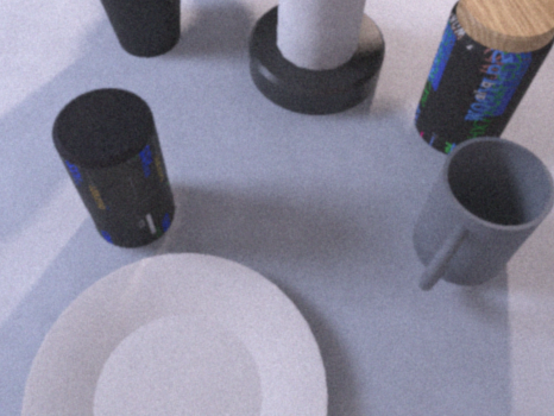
what is distance of the jar at [486, 58] to the camera
[cm] Just the number.
41.1

what is distance of the mug at [490, 195] to the camera
[cm] Just the number.
46.4

what is distance of the plate at [175, 404] to the camera
[cm] Just the number.
40.5

